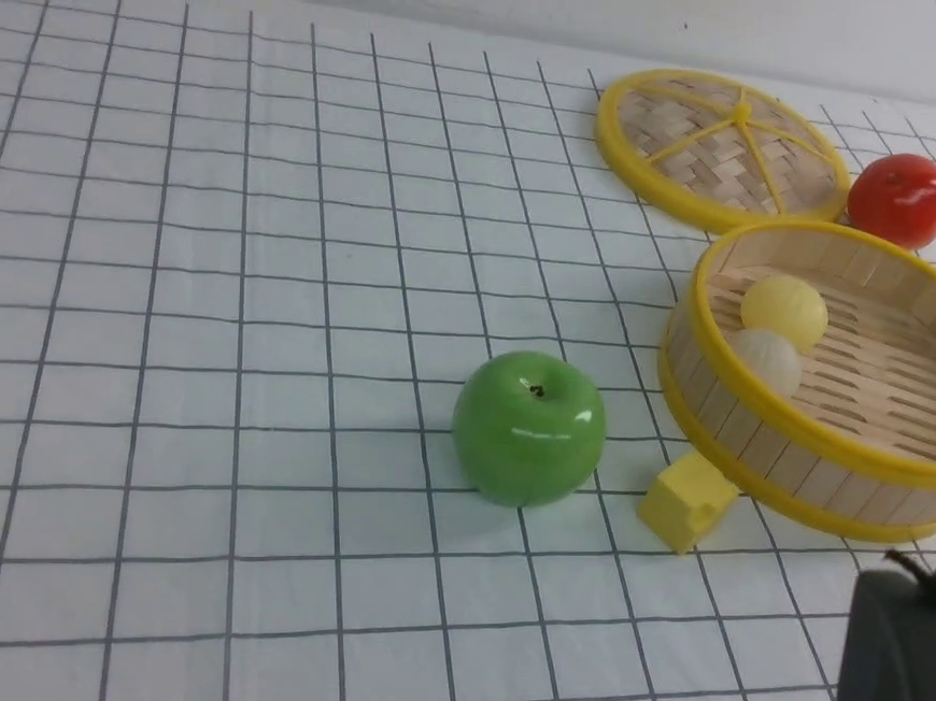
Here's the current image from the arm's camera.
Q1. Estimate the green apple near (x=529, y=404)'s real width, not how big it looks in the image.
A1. about 7.7 cm

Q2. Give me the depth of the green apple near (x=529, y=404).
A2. about 47.6 cm

